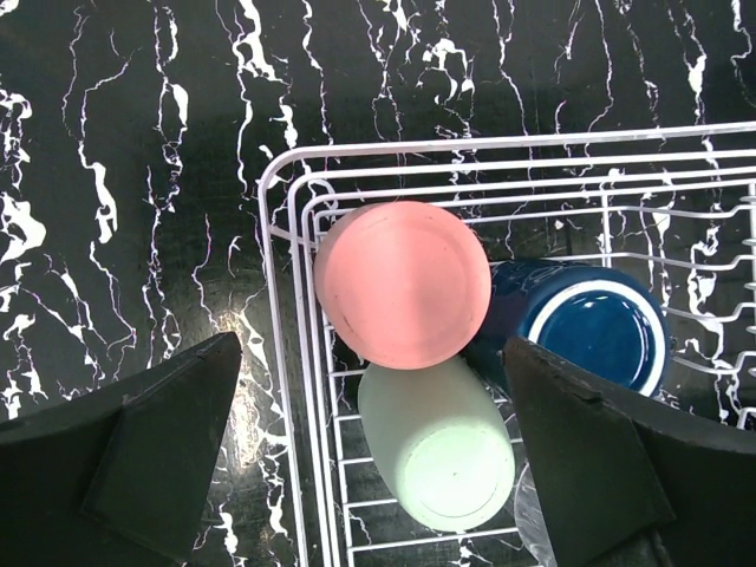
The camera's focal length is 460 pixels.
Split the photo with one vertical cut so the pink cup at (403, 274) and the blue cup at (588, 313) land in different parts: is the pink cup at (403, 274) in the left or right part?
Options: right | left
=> left
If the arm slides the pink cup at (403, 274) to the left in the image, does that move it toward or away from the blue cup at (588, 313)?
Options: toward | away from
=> away from
